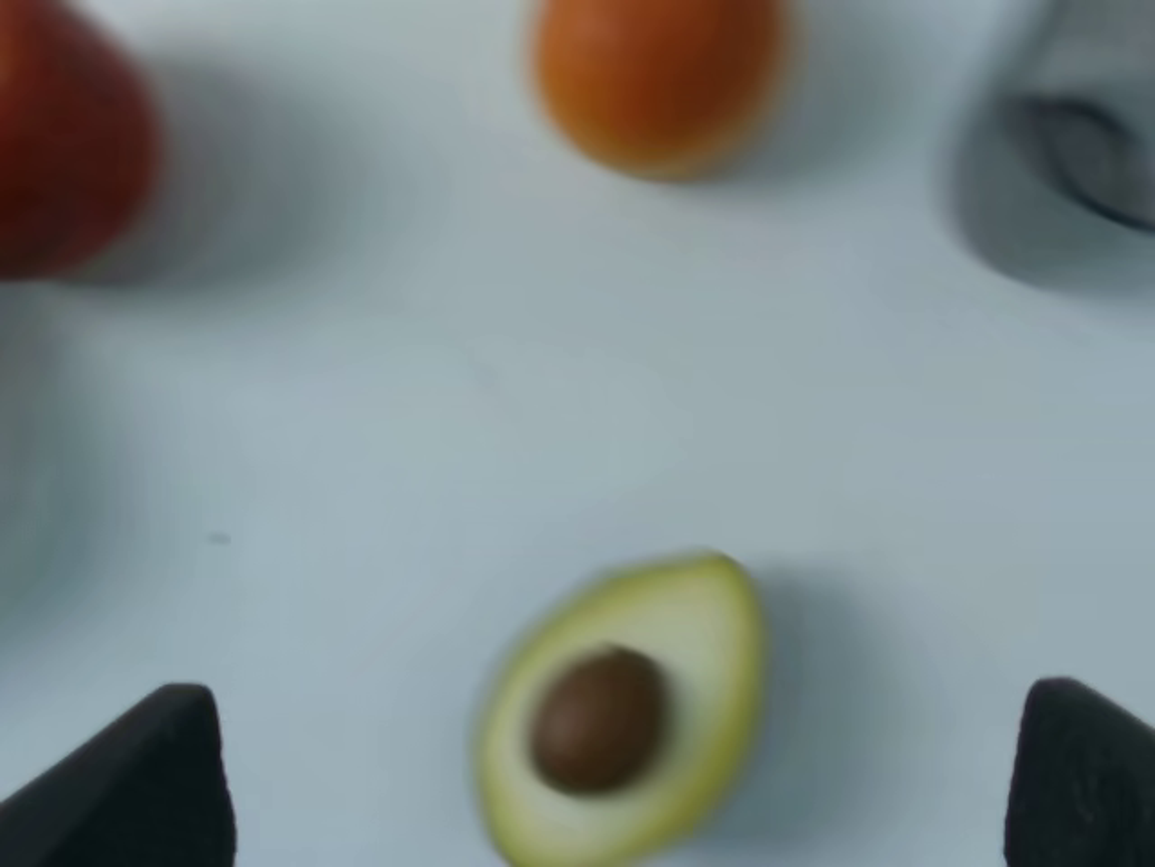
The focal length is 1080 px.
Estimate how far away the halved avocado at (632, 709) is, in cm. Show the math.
Physical span ≈ 6.9 cm
Edges: (486, 709), (758, 709)
Span in pixels = 758 - 486 = 272 px
Depth = focal length × physical span / span in pixels = 1080 × 6.9 / 272 = 27.4 cm
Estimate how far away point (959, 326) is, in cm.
29.1
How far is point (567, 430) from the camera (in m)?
0.30
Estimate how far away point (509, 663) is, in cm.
28.1
